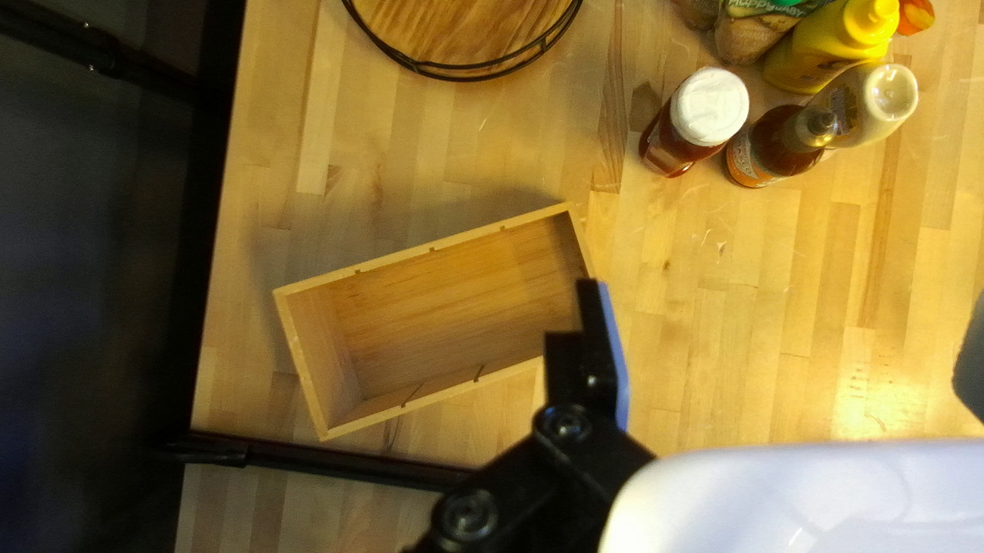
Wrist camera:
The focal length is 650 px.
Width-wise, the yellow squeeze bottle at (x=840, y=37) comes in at 5.3 centimeters.
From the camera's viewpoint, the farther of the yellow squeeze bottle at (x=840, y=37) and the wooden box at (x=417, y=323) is the wooden box.
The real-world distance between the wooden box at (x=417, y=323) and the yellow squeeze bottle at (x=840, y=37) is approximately 42.9 centimeters.
